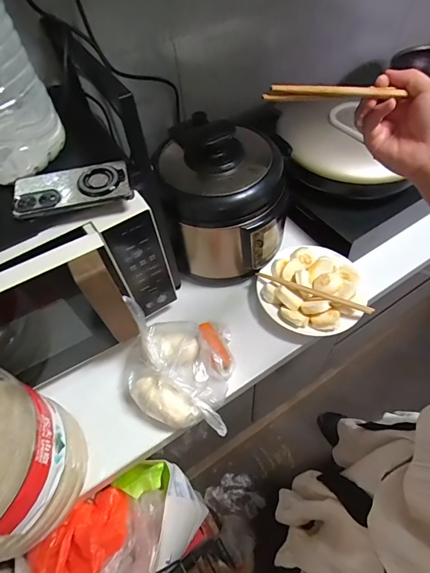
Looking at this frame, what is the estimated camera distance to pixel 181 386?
0.59 meters

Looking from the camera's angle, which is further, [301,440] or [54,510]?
[301,440]

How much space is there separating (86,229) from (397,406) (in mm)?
1362

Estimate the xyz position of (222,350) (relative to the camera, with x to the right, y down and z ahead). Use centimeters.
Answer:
(1.5, 12.5, 67.2)

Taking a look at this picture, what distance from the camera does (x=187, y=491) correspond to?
2.515 ft

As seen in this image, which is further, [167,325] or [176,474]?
[176,474]

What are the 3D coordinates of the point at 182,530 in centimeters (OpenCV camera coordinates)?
(-6.6, 49.3, 70.0)

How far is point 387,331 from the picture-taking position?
1.35 meters

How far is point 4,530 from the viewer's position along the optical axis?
409mm

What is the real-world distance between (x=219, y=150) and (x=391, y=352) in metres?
1.14

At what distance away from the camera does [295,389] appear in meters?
1.38

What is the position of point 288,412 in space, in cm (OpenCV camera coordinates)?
(28.5, 48.8, 134.0)

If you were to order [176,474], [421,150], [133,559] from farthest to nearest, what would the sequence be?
[176,474] > [133,559] > [421,150]

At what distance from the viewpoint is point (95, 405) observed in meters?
0.69

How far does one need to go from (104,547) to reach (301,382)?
97.6cm

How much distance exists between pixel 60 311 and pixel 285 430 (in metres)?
0.99

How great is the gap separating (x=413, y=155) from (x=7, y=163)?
1.840 feet

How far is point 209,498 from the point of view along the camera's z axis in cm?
121.0

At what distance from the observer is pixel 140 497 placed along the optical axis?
2.068ft

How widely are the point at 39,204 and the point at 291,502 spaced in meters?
0.68

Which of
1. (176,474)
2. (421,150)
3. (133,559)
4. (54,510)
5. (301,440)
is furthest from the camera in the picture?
(301,440)

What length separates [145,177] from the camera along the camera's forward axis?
0.54 m

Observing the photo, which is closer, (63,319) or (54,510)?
(54,510)
